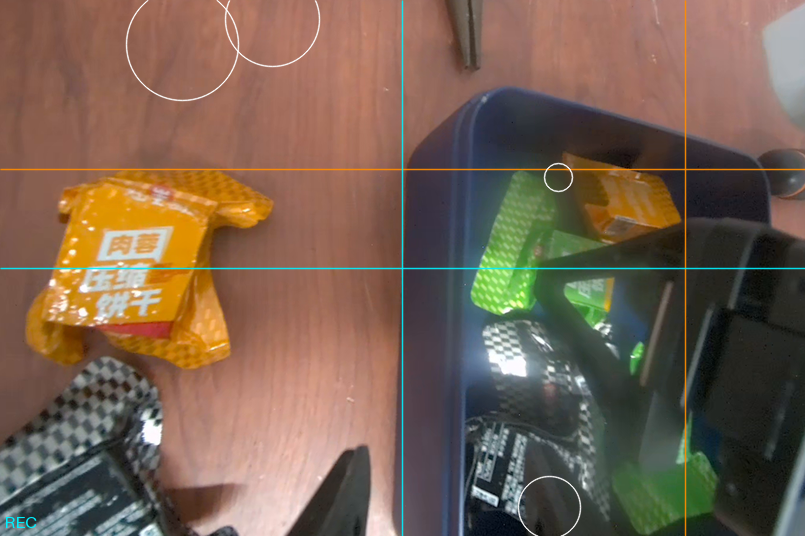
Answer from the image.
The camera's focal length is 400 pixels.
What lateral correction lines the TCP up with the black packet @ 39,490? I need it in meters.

Left: 0.121 m.

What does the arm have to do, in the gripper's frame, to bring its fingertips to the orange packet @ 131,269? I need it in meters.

Left: 0.098 m, up: 0.024 m, forward: 0.041 m.

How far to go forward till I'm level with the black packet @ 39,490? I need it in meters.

0.009 m.

